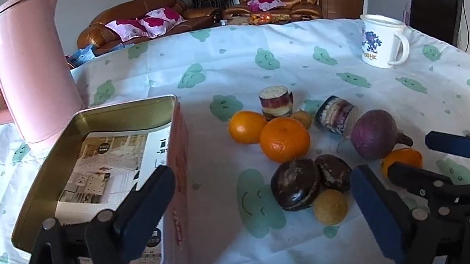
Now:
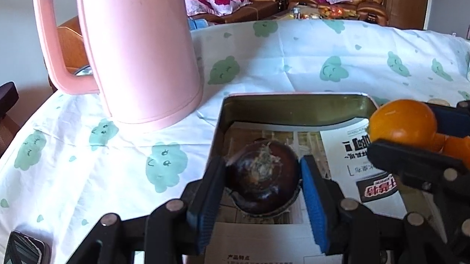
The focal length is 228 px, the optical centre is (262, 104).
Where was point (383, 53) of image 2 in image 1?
[251, 51]
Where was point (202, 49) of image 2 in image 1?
[89, 77]
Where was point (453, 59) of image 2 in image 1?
[343, 42]
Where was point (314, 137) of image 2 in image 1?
[142, 138]
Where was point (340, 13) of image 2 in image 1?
[268, 19]
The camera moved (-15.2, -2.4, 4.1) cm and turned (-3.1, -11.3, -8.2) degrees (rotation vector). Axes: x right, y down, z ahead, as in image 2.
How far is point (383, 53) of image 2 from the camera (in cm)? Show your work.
In image 1: (251, 51)
Lens distortion: too large to triangulate
Depth ≈ 38.5 cm
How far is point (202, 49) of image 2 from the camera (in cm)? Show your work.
In image 1: (89, 77)
Lens distortion: too large to triangulate
Depth ≈ 36.1 cm
